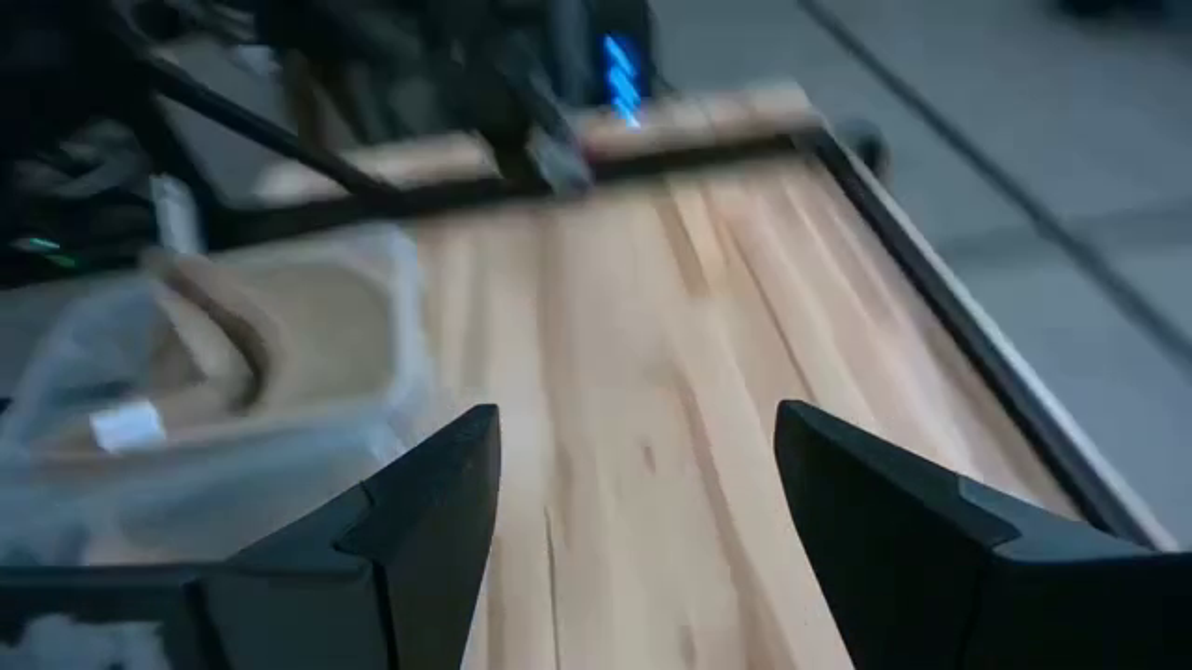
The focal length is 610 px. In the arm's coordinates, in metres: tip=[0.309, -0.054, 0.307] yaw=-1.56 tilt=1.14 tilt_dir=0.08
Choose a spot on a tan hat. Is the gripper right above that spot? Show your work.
Tan hat: at (224, 347)
Spot straight below the gripper: below the picture
Gap right in the picture ≈ -0.307 m
Gap up in the picture ≈ 0.230 m
Picture right, in the arm's axes = (cos(yaw), sin(yaw)) = (cos(-1.56), sin(-1.56)) = (0.011, -1.000)
Picture up, in the arm's axes = (-sin(yaw), cos(yaw)) = (1.000, 0.011)
Move = gap right × picture right + gap up × picture up = -0.307 × (0.011, -1.000) + 0.230 × (1.000, 0.011) = (0.227, 0.310) m
New position = tip + move = (0.309, -0.054) + (0.227, 0.310) = (0.536, 0.256) m
Distance to move = √(0.227² + 0.310²) = 0.384 m
Lined up (within 0.02 m)? 0.384 ≥ 0.02, so no
